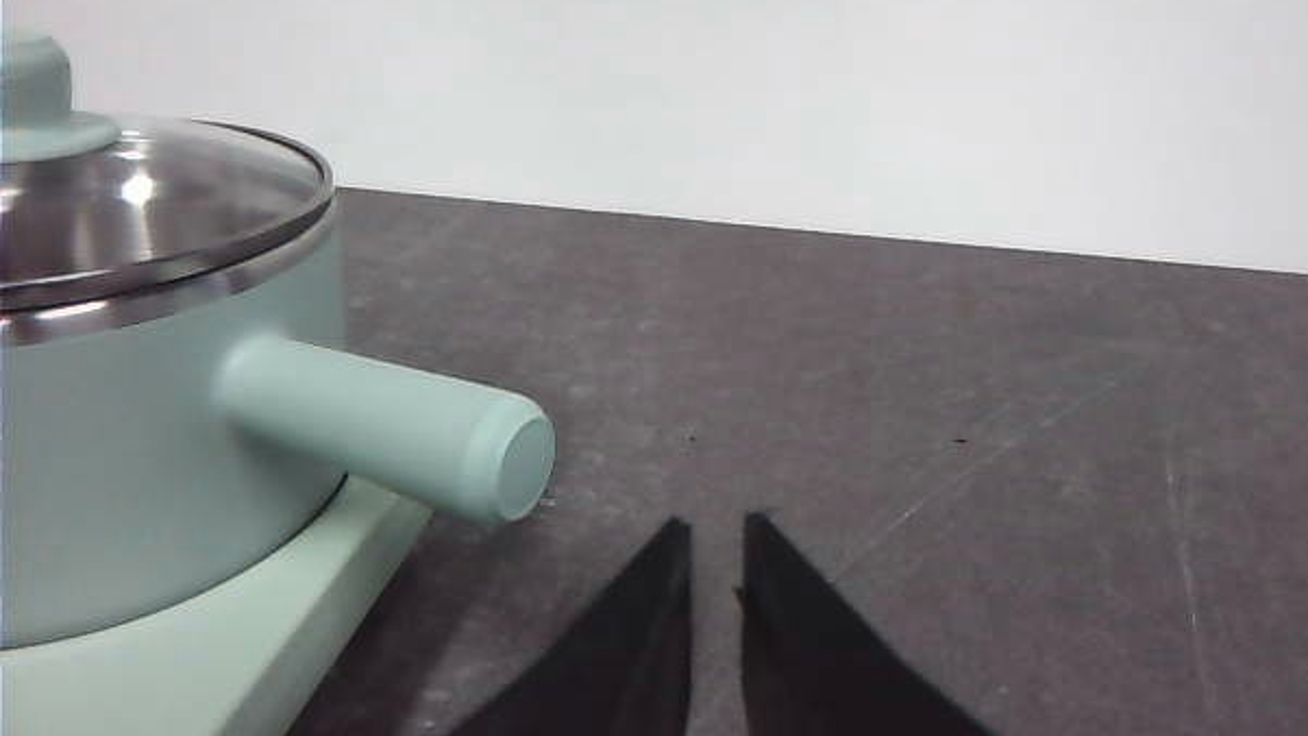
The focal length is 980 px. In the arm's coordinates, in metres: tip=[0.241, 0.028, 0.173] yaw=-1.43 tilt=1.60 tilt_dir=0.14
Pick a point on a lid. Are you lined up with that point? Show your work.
Lid: pixel (122, 203)
Where the gripper would land if lowered vertically: below the picture
Offset right in the picture ≈ -0.162 m
Offset up in the picture ≈ 0.158 m
Picture right, in the arm's axes = (cos(yaw), sin(yaw)) = (cos(-1.43), sin(-1.43)) = (0.140, -0.990)
Picture up, in the arm's axes = (-sin(yaw), cos(yaw)) = (0.990, 0.140)
Move = offset right × picture right + offset up × picture up = -0.162 × (0.140, -0.990) + 0.158 × (0.990, 0.140) = (0.134, 0.182) m
Goal = tip + move = (0.241, 0.028) + (0.134, 0.182) = (0.375, 0.210) m
Distance to move = √(0.134² + 0.182²) = 0.226 m
Lined up (within 0.02 m)? 0.226 ≥ 0.02, so no
